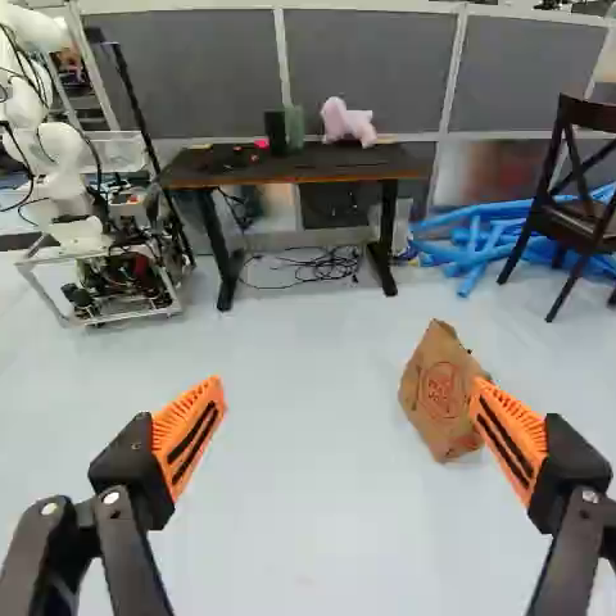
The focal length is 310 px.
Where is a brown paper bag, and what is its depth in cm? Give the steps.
Position in the image: (439, 392)
Opposite edges: (416, 348), (480, 446)
Apparent size = √((480 - 416)² + (446 - 348)²) = 117 px
True size ≈ 37.3 cm
Distance = focal length × true size / apparent size = 310 × 37.3 / 117 = 98.8 cm
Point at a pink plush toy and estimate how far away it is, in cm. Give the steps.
Position in the image: (348, 118)
Opposite edges: (321, 118), (372, 125)
Apparent size = √((372 - 321)² + (125 - 118)²) = 51 px
True size ≈ 26.6 cm
Distance = focal length × true size / apparent size = 310 × 26.6 / 51 = 161.7 cm
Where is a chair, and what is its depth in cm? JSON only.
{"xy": [593, 225], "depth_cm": 128.5}
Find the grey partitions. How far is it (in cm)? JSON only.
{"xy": [368, 66], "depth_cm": 152.0}
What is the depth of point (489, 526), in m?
0.867
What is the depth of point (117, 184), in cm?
134.8
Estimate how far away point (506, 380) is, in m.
1.262
